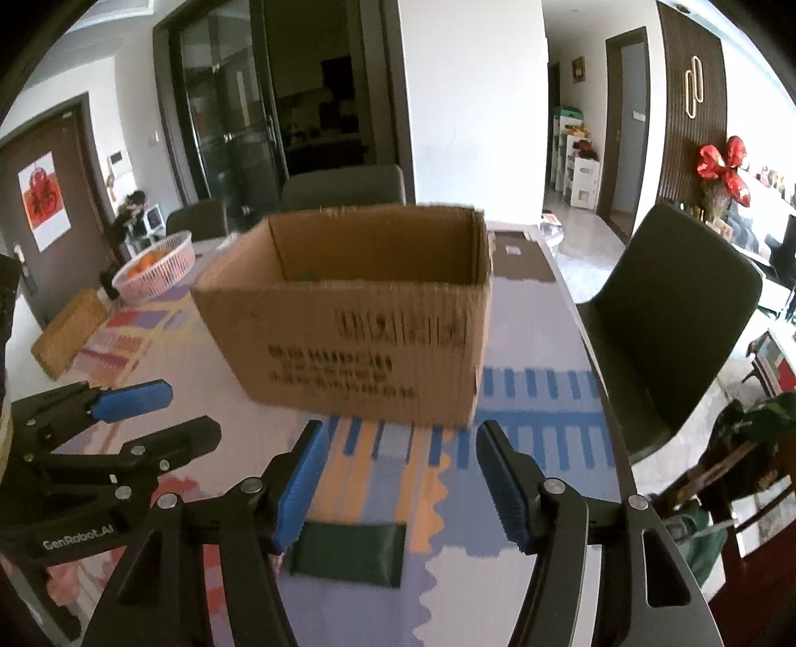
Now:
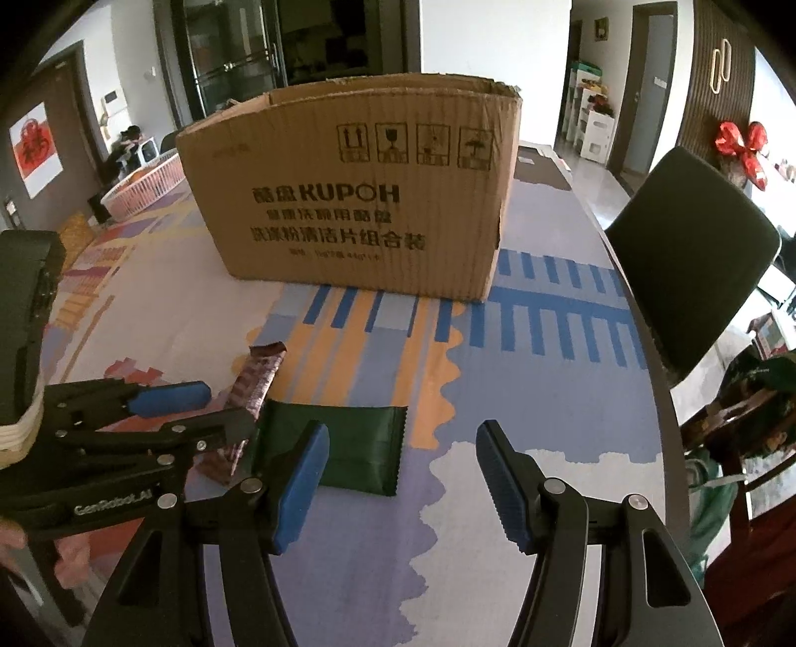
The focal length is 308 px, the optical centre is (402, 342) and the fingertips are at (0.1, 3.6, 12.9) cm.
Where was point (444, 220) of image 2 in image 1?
[429, 380]
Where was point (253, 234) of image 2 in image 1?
[269, 375]
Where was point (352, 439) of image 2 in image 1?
[367, 547]
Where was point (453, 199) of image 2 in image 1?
[436, 367]
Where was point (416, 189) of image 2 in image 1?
[405, 359]
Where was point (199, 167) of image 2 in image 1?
[214, 320]
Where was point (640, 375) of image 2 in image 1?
[607, 473]
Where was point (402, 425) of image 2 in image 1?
[403, 536]
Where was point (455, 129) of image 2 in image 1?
[433, 319]
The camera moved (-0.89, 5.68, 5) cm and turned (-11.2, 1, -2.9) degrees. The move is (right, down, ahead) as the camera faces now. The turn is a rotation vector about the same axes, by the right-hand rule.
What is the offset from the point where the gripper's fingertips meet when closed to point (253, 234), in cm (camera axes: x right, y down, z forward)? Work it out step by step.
Match in image 1: (269, 375)
Lens distortion: too large to triangulate
Depth by eye ≈ 20.7 cm
Right of the camera ≈ -11.5 cm
Down from the camera ≈ -8.4 cm
From the fingertips = (right, down, depth) - fingertips = (-11.5, -8.4, 20.7) - (0.1, 3.6, 12.9) = (-11.6, -12.0, 7.8) cm
Between the fingers? no
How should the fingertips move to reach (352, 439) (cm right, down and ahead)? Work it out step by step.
Match in image 1: (367, 547)
Lens distortion: too large to triangulate
Depth by eye ≈ 16.3 cm
Right of the camera ≈ -2.8 cm
Down from the camera ≈ 5.3 cm
From the fingertips = (right, down, depth) - fingertips = (-2.8, 5.3, 16.3) - (0.1, 3.6, 12.9) = (-2.9, 1.7, 3.4) cm
Between the fingers? no
